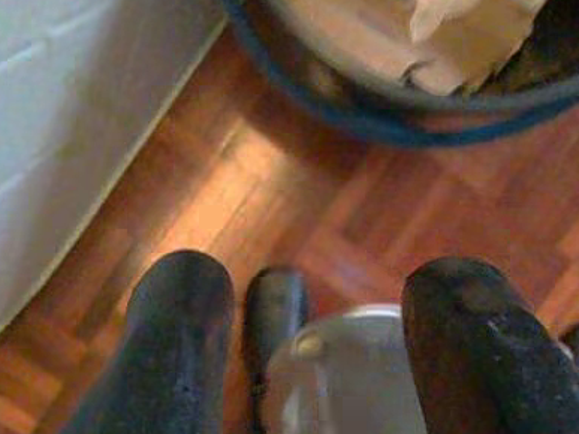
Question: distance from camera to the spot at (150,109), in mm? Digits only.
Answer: 583

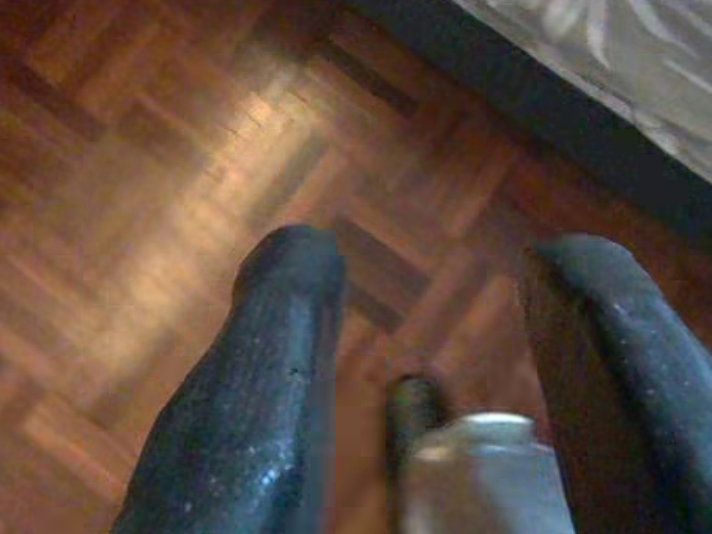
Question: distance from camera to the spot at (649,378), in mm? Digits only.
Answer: 63

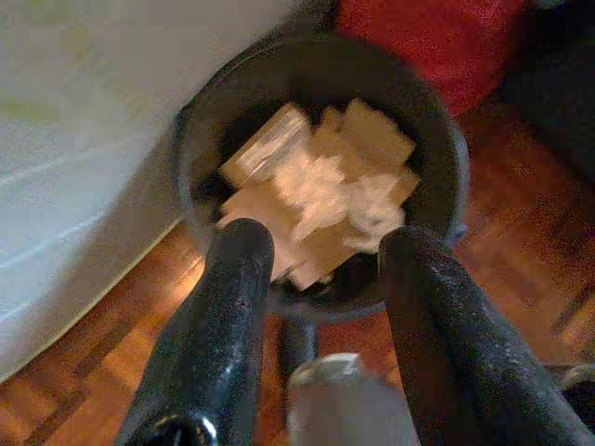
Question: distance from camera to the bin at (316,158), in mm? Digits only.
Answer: 537

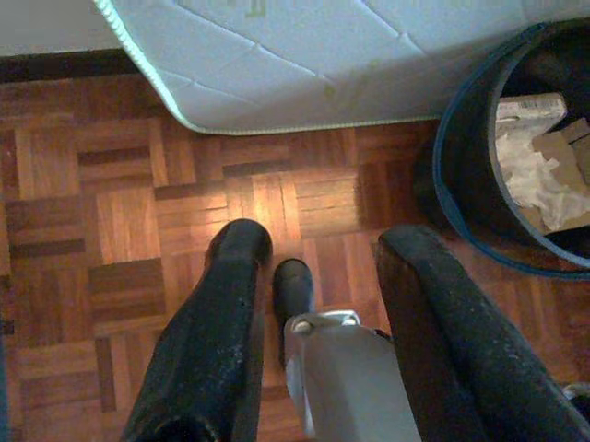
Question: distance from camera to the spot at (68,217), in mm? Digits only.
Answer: 632

